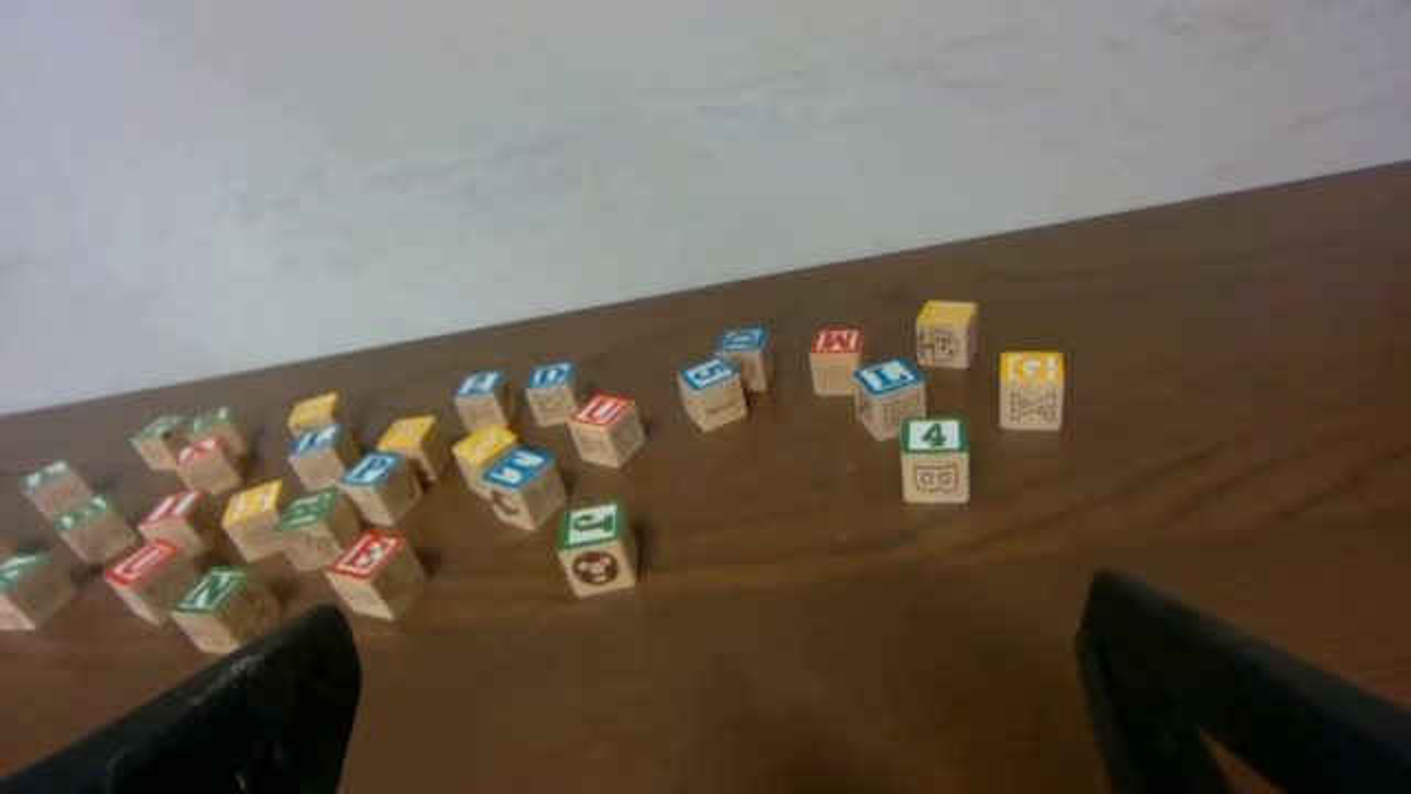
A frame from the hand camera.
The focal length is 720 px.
To drag a selection box from the center of the block at [1030, 367] to the center of the cube at [596, 541] in top-origin pixel coordinates, would the y displacement be negative or positive?
(a) positive
(b) negative
a
Would the block at [1030, 367] have to move rightward in the image to sit directly above or below the cube at [596, 541]?
(a) no
(b) yes
a
Suppose a caption reads 'the cube at [596, 541] appears on the right side of the block at [1030, 367]'. Is the caption in error?
(a) yes
(b) no
a
